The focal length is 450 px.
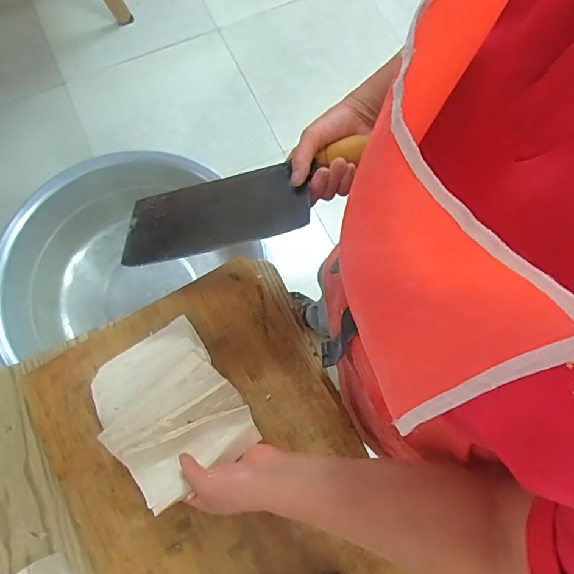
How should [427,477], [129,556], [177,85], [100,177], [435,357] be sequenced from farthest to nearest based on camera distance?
1. [177,85]
2. [100,177]
3. [129,556]
4. [427,477]
5. [435,357]

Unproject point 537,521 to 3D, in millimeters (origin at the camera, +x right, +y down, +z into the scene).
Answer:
(135, 127, 242)

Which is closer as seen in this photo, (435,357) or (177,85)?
(435,357)

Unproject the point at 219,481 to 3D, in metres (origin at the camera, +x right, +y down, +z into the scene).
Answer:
(-0.063, 0.182, 0.419)

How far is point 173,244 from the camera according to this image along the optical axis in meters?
0.500

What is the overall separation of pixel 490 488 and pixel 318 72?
1.629 m

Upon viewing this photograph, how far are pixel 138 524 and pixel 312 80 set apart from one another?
1544 millimetres

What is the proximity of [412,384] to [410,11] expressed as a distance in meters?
1.921

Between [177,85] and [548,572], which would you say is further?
[177,85]

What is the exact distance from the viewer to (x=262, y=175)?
0.508 m

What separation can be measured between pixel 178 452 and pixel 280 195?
301mm

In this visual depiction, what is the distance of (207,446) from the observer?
0.500 meters

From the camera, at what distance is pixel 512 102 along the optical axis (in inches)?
7.71

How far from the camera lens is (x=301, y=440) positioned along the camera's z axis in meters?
0.537

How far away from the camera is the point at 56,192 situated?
0.856 m

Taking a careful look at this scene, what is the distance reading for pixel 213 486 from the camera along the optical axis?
1.388 feet

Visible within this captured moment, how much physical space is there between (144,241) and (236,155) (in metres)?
1.079

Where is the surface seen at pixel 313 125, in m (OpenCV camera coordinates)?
(0.028, -0.170, 0.471)

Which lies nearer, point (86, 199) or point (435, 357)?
point (435, 357)

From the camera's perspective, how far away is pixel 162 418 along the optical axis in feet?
1.623

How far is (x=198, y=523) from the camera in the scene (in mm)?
508

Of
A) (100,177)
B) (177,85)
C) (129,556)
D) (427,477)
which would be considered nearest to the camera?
(427,477)

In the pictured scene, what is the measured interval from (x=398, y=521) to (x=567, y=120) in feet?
0.919
